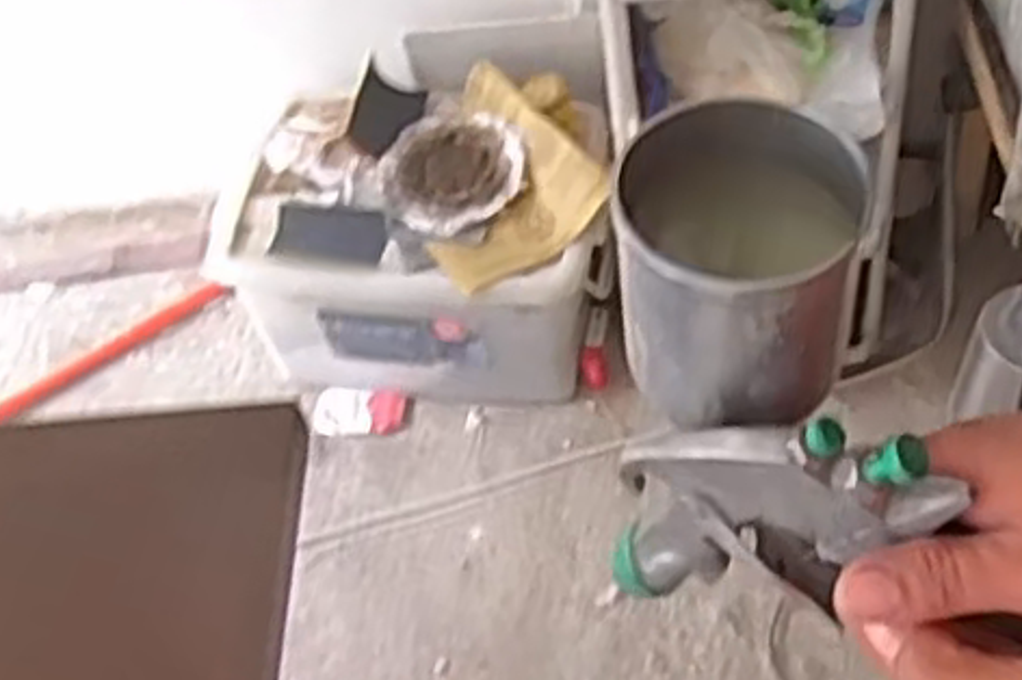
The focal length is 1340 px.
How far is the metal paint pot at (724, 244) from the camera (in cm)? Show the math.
Opposite edges: (739, 98), (739, 425)
Actual size ≈ 10.4 cm
Size in pixels = 425 - 98 = 327 px
Distance from the camera = focal length * actual size / size in pixels = 1340 * 10.4 / 327 = 42.6 cm
